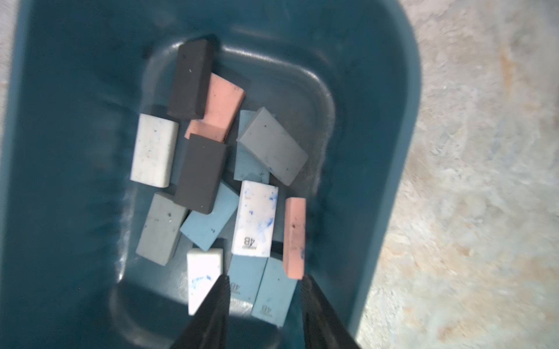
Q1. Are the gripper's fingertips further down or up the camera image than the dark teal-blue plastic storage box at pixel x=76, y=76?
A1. Down.

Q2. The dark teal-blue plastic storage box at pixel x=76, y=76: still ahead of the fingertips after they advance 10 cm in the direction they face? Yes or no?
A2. No.

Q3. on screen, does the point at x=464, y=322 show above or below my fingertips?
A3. Below.

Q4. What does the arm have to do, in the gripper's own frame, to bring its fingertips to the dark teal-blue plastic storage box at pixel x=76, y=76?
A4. 97 mm left, 85 mm up, 46 mm forward.

